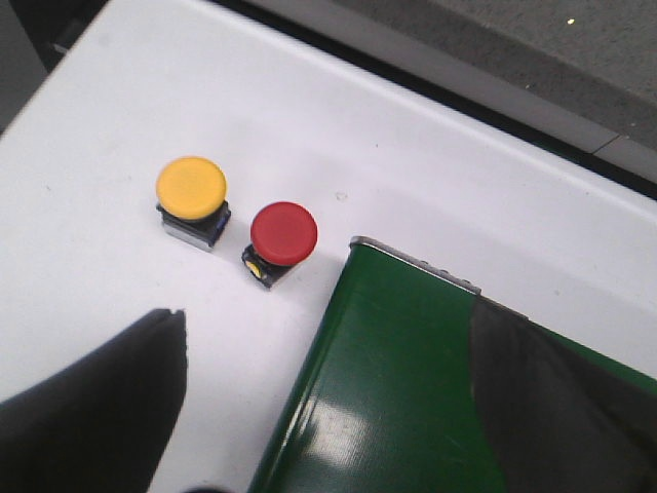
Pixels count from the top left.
The yellow button is roughly 3.8 centimetres across.
